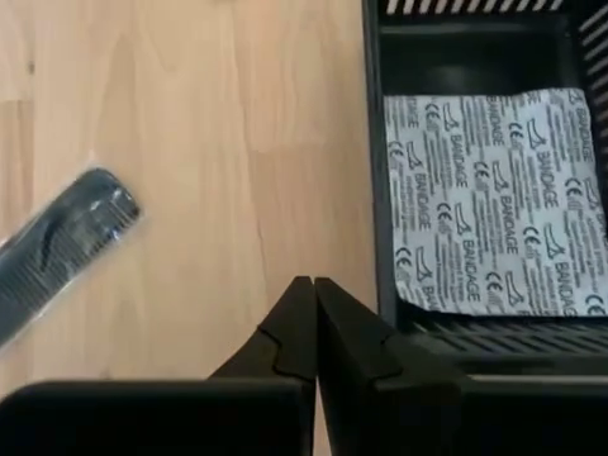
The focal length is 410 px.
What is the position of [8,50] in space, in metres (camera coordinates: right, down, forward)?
(-0.139, -0.083, 0.182)

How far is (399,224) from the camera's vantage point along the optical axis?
0.527ft

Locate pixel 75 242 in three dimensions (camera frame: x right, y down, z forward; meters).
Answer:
(-0.092, 0.006, 0.158)

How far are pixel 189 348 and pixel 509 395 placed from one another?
0.135 metres

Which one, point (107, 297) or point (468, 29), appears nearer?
point (107, 297)

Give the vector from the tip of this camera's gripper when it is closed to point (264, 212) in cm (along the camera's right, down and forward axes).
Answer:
(-2.0, -2.4, 5.6)

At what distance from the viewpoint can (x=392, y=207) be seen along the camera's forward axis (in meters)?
0.161

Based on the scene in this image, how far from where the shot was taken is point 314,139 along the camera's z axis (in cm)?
17.3

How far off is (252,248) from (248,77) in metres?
0.077

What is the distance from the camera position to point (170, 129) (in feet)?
0.570

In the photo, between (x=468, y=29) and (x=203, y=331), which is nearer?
(x=203, y=331)

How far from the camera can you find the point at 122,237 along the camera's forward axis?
16.2 cm

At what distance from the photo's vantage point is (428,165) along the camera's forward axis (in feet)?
0.546

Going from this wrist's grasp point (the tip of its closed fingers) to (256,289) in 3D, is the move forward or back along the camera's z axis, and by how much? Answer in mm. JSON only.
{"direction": "forward", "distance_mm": 49}

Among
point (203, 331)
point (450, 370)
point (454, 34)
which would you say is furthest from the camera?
point (454, 34)

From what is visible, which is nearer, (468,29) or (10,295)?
(10,295)

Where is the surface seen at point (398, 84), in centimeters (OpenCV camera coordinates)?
(4.0, -6.2, 17.8)

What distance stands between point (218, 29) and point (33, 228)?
119 millimetres

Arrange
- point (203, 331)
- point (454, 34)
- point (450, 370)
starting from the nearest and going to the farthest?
point (450, 370) → point (203, 331) → point (454, 34)

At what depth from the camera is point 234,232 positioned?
16.4 cm

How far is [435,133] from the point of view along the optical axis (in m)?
0.170

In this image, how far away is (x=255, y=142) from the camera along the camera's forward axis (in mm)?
173

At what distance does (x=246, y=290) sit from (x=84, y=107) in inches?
4.32

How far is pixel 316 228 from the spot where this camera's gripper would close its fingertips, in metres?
0.058

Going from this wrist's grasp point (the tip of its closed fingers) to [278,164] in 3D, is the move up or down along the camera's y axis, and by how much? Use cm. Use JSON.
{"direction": "up", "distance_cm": 4.4}

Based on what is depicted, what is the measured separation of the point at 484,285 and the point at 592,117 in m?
0.087

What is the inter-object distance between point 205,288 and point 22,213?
0.085 m
